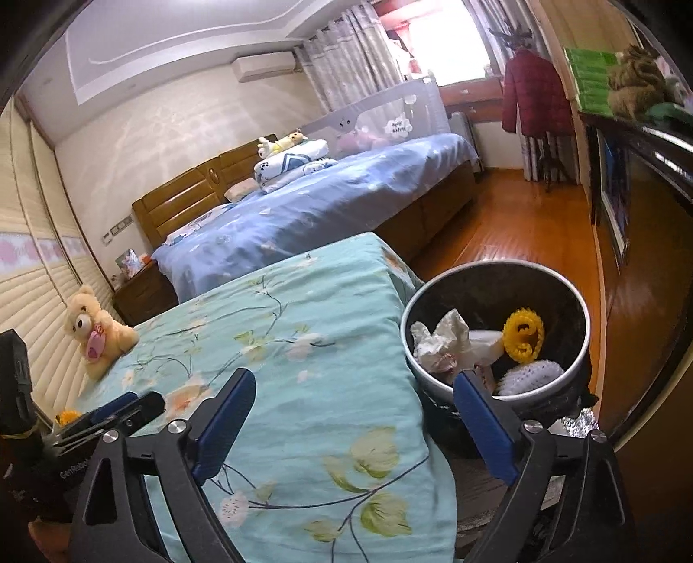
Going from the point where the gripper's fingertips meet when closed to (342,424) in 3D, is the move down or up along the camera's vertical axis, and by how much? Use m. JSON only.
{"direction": "down", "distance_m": 0.056}

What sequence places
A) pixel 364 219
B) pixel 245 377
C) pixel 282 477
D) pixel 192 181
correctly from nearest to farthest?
pixel 245 377, pixel 282 477, pixel 364 219, pixel 192 181

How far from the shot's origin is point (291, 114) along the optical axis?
2525mm

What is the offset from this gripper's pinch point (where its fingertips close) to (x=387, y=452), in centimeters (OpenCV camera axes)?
(2.2, 6.3, 2.2)

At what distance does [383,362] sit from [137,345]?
0.575m

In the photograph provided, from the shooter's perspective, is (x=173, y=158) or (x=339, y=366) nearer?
(x=339, y=366)

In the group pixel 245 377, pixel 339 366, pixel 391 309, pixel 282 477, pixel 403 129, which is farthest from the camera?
pixel 403 129

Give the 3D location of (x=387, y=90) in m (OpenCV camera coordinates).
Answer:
(0.262, -1.530, 1.521)

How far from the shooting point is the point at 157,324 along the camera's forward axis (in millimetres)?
513

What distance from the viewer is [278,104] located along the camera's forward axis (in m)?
2.391

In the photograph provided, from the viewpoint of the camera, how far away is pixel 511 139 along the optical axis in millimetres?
1733

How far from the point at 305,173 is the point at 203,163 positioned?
1199mm

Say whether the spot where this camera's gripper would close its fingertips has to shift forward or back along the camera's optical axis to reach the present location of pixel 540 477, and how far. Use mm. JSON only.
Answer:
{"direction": "back", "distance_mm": 86}

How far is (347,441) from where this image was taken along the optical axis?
169 millimetres

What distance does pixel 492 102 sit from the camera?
5.272ft

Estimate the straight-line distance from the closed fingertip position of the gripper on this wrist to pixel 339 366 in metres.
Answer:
0.105

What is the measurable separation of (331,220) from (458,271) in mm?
560

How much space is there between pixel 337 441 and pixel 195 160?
2.726 m

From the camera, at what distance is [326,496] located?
0.136 m

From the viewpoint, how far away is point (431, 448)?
0.155 meters

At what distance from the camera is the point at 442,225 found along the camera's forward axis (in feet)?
4.368

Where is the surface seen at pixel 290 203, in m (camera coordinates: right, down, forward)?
(-0.183, -0.285, 0.759)

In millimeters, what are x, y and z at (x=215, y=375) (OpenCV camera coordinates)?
(-162, 92, 280)

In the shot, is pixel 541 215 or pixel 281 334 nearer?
pixel 281 334

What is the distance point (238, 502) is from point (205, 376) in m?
0.185

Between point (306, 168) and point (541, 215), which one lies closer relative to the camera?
point (541, 215)

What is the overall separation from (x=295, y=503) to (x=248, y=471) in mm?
52
